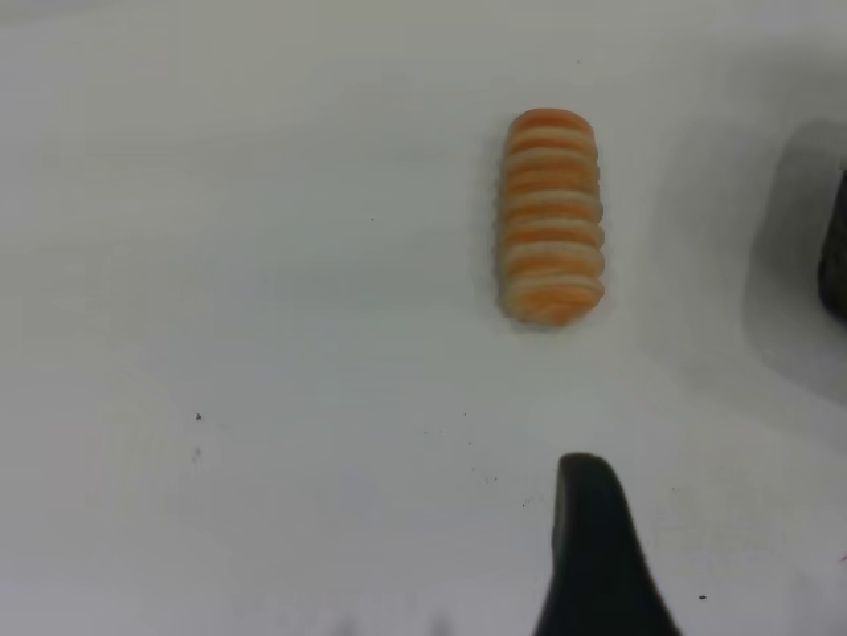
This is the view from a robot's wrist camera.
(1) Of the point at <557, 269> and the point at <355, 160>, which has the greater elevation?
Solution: The point at <557, 269>.
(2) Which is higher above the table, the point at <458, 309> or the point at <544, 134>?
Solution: The point at <544, 134>.
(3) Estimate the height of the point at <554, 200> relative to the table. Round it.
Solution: 4 cm.
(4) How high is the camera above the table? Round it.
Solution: 46 cm.
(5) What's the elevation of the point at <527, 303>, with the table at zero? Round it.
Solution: 3 cm.
